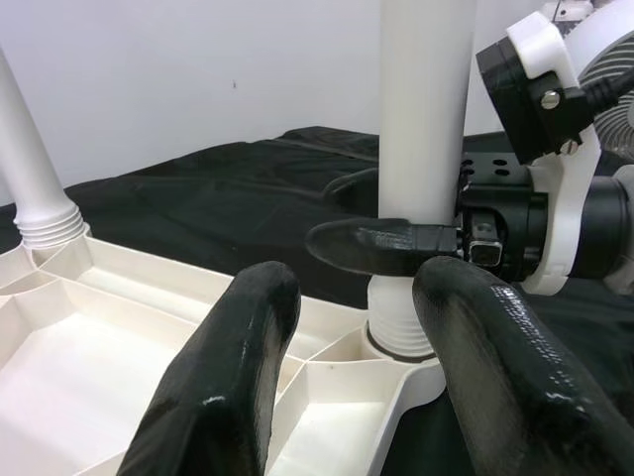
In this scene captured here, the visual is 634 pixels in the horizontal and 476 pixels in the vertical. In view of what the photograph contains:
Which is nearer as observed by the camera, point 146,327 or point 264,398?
point 264,398

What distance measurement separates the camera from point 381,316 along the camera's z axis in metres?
0.221

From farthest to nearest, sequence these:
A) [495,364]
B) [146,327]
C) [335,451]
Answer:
1. [146,327]
2. [335,451]
3. [495,364]

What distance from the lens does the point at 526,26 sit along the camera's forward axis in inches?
5.35

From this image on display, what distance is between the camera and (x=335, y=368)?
0.229m

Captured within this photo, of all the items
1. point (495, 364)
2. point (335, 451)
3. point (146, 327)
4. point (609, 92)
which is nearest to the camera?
point (495, 364)

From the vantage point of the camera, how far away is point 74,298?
12.45 inches

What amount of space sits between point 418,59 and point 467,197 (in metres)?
0.059

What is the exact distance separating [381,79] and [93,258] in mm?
298

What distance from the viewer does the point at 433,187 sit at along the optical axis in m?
0.169

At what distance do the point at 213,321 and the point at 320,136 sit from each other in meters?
0.741

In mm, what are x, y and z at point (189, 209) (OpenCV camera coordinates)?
(-160, -33, 499)

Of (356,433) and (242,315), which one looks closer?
(242,315)

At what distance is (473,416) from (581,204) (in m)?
0.116

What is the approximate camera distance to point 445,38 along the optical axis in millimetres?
146

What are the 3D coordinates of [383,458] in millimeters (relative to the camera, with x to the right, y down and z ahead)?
(32, 111, 202)

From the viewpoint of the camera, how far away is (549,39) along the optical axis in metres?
0.127

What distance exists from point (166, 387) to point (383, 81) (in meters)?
0.142

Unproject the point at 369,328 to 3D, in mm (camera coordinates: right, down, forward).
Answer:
(29, 54, 240)

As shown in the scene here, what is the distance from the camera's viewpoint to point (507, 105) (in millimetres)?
138

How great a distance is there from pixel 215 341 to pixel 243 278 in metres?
0.023

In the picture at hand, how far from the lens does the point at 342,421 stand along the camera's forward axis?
223mm
